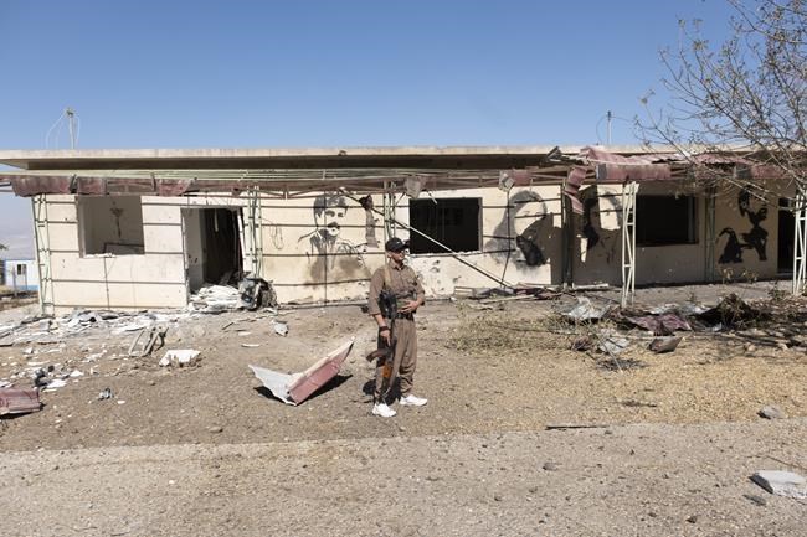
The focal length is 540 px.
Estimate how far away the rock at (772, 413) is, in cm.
522.4
